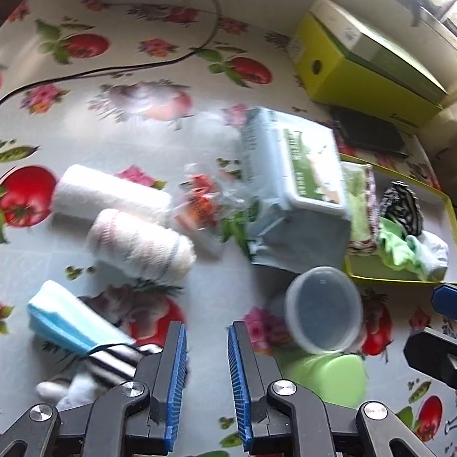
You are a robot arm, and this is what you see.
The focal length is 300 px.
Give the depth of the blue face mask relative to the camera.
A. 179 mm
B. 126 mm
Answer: A
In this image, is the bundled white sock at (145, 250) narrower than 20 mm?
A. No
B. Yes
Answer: A
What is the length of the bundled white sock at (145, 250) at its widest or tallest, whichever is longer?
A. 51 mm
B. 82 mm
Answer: B
